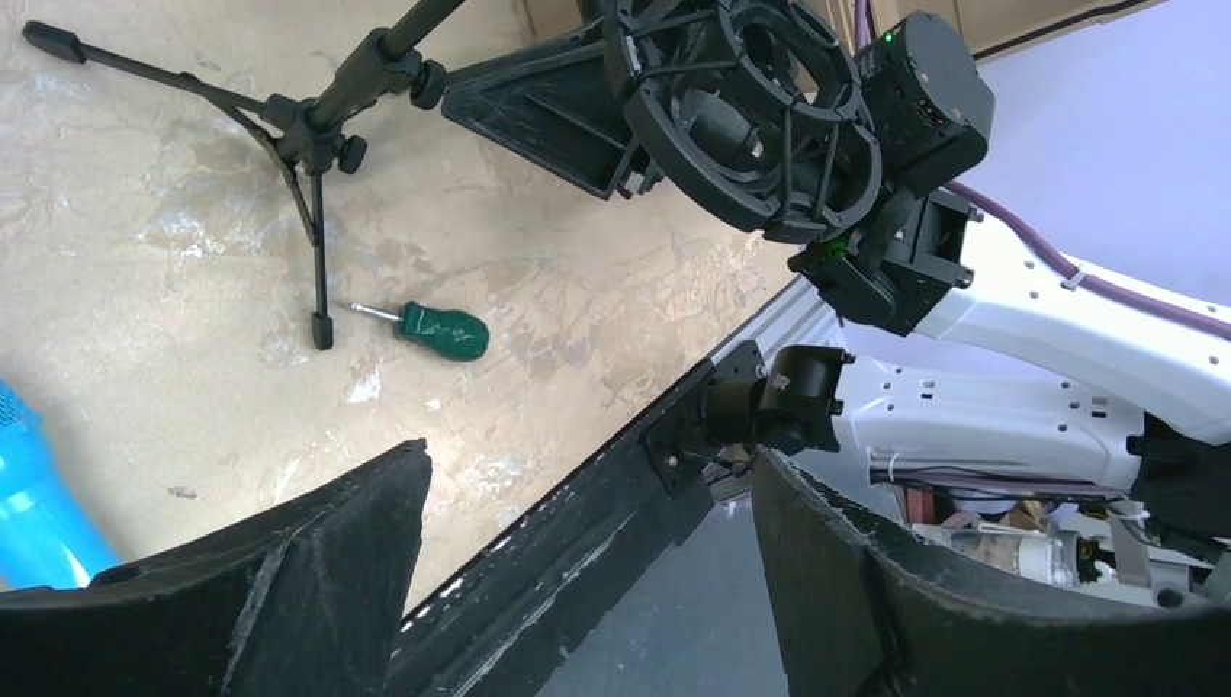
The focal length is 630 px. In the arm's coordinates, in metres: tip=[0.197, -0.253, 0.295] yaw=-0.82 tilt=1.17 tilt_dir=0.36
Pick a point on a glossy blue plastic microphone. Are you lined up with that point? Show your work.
Glossy blue plastic microphone: pixel (52, 548)
Going straight down, the gripper lands at: (268, 459)
Error right in the picture ≈ -0.088 m
Error up in the picture ≈ -0.038 m
Picture right, in the arm's axes = (cos(yaw), sin(yaw)) = (cos(-0.82), sin(-0.82)) = (0.682, -0.731)
Picture up, in the arm's axes = (-sin(yaw), cos(yaw)) = (0.731, 0.682)
Move = error right · picture right + error up · picture up = -0.088 · (0.682, -0.731) + (-0.038) · (0.731, 0.682) = (-0.088, 0.038) m
New position = tip + move = (0.197, -0.253) + (-0.088, 0.038) = (0.109, -0.215) m
Distance to move = √((-0.088)² + 0.038²) = 0.096 m
Lined up (within 0.02 m)? 0.096 ≥ 0.02, so no
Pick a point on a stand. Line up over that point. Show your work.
Stand: pixel (382, 68)
Going straight down, the gripper lands at: (268, 459)
Error right in the picture ≈ -0.013 m (measured parallel to the ground, though from here the point appears right of the landing spot)
Error up in the picture ≈ 0.159 m
Picture right, in the arm's axes = (cos(yaw), sin(yaw)) = (cos(-0.82), sin(-0.82)) = (0.682, -0.731)
Picture up, in the arm's axes = (-sin(yaw), cos(yaw)) = (0.731, 0.682)
Move = error right · picture right + error up · picture up = -0.013 · (0.682, -0.731) + 0.159 · (0.731, 0.682) = (0.107, 0.118) m
New position = tip + move = (0.197, -0.253) + (0.107, 0.118) = (0.304, -0.135) m
Distance to move = √(0.107² + 0.118²) = 0.159 m
Already lined up (within 0.02 m)? 0.159 ≥ 0.02, so no
